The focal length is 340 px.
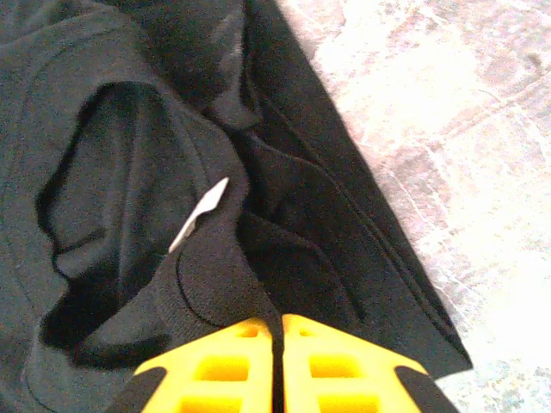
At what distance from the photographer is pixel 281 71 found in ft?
0.494

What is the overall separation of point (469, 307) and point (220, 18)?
165mm

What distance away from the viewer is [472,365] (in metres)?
0.137

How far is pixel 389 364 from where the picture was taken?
6.4 centimetres

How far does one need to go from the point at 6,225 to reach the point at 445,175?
0.729 ft

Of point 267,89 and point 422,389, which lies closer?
point 422,389

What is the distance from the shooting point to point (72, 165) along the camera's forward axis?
0.585 feet

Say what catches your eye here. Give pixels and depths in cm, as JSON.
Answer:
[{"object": "small white neck tag", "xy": [208, 200], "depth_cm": 12.9}]

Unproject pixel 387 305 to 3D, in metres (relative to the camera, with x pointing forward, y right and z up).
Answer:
(0.139, 0.045, -0.042)

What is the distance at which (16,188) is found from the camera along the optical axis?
17.9cm

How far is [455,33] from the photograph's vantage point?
130 mm

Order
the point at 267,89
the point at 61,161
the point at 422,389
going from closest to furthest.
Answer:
the point at 422,389 < the point at 267,89 < the point at 61,161

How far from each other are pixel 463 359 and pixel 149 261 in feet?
0.479

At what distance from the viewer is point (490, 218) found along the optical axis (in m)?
0.131

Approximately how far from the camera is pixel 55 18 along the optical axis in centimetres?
15.6

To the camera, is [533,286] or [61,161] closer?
[533,286]

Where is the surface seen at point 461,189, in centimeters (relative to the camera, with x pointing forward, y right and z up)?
(13.4, 7.3, 0.6)

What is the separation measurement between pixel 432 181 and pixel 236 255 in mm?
88
